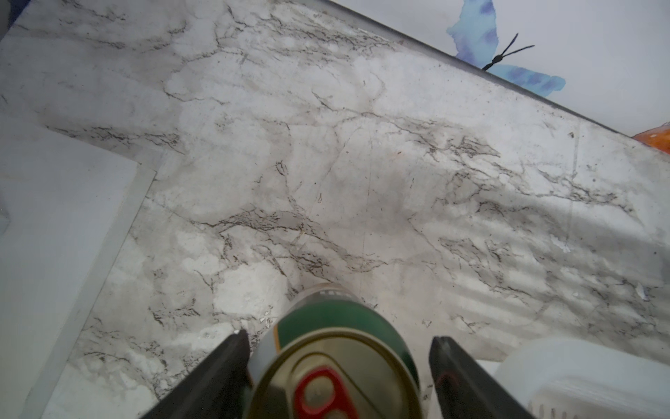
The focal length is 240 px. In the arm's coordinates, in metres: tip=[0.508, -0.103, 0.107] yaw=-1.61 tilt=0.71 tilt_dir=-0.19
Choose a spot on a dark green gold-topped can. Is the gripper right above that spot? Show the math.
Dark green gold-topped can: pixel (333, 357)
Where the gripper would land: (338, 346)
Gap right in the image: about -0.004 m
Gap up in the image: about 0.005 m (as if seen from straight overhead; perspective puts the point's pixel below the landing spot)
Image right, in the arm's axes = (cos(yaw), sin(yaw)) = (cos(-1.61), sin(-1.61)) = (-0.039, -0.999)
Image up, in the arm's axes = (-sin(yaw), cos(yaw)) = (0.999, -0.039)
Move = gap right * image right + gap up * image up = -0.004 * (-0.039, -0.999) + 0.005 * (0.999, -0.039) = (0.005, 0.004) m
Goal = tip + move = (0.508, -0.103) + (0.005, 0.004) = (0.513, -0.099) m
Distance to move = sqrt(0.005^2 + 0.004^2) = 0.006 m
Lined up (within 0.02 m)? 0.006 < 0.02, so yes
